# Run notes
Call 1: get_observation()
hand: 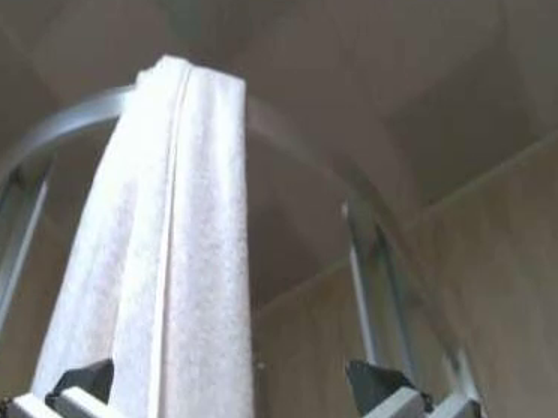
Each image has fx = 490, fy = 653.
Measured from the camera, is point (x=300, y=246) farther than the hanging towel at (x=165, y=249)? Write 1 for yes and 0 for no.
1
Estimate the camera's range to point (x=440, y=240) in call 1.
about 132.7 cm
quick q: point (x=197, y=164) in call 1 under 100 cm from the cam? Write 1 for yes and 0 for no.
1
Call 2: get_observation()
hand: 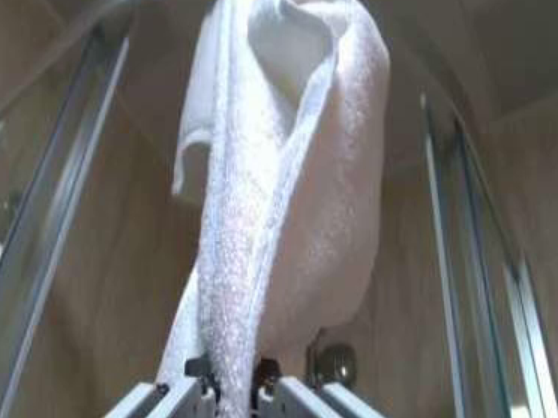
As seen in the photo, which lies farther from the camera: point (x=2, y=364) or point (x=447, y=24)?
point (x=447, y=24)
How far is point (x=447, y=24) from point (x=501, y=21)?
about 11.3 cm
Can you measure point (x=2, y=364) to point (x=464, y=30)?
about 111.0 cm
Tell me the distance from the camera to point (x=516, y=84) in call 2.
about 129.0 cm
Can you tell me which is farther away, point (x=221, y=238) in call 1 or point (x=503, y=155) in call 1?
point (x=503, y=155) in call 1
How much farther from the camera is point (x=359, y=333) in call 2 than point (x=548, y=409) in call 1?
25.8 cm
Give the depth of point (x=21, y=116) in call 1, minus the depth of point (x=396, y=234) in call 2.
-21.1 cm
